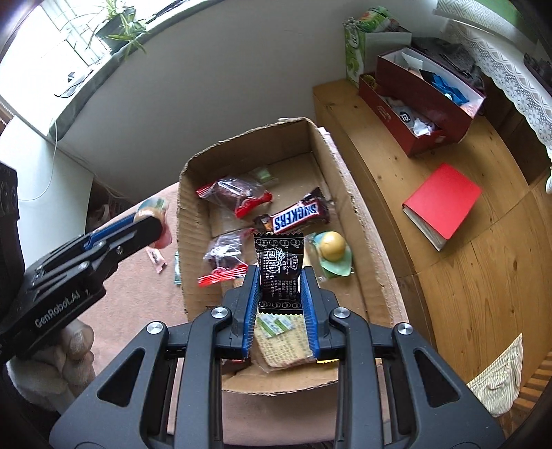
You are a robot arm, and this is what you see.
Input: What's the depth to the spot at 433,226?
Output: The depth is 0.386 m.
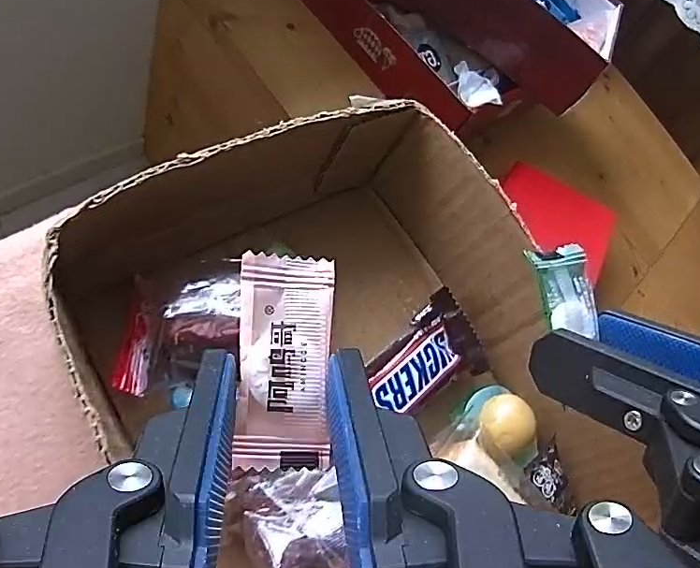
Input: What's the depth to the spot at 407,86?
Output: The depth is 0.634 m.
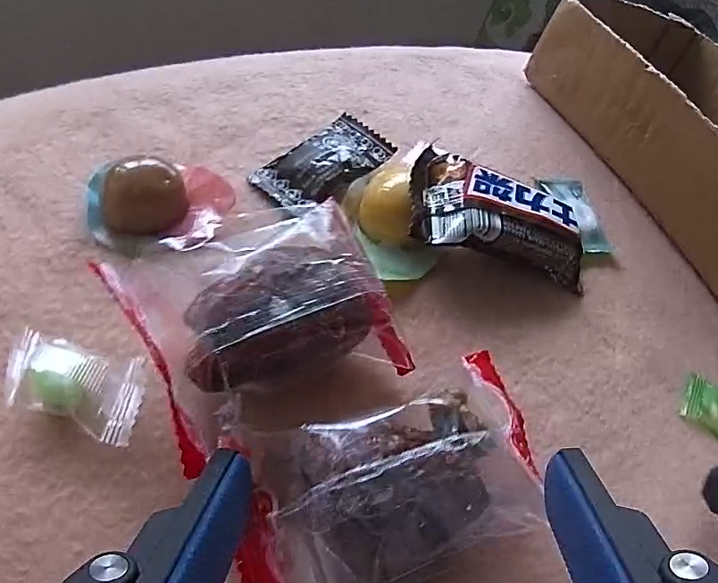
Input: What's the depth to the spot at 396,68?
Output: The depth is 0.267 m.
